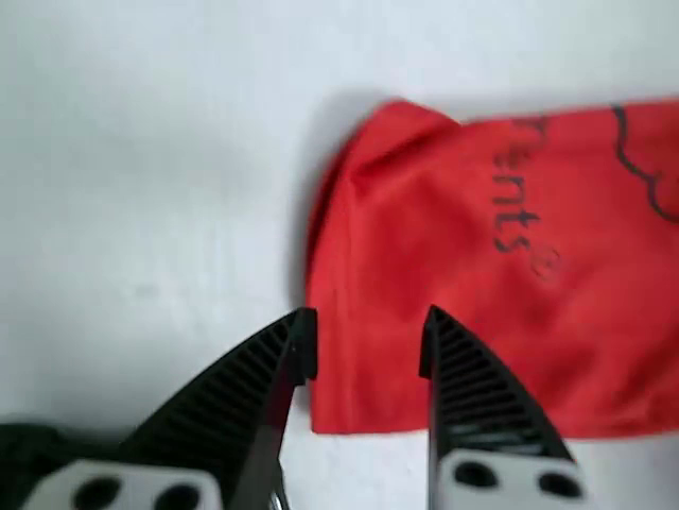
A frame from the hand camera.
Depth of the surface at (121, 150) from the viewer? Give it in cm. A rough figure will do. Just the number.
19
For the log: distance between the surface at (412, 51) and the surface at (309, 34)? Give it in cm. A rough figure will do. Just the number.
4
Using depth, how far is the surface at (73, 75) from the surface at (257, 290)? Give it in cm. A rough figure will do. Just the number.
11
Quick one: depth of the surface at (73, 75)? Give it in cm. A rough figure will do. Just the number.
19
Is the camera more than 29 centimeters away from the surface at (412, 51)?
No.
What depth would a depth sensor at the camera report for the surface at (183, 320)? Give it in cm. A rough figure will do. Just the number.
21
